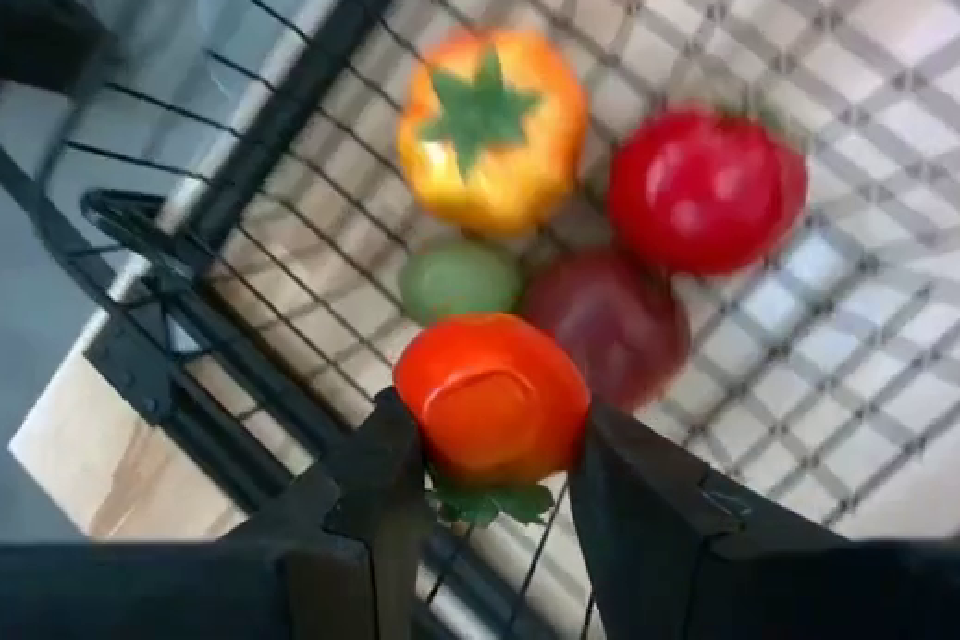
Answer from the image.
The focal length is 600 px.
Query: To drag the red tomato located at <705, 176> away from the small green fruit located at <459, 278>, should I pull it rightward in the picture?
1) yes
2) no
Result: 1)
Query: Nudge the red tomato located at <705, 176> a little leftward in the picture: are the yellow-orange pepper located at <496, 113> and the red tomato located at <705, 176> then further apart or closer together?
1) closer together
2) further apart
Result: 1)
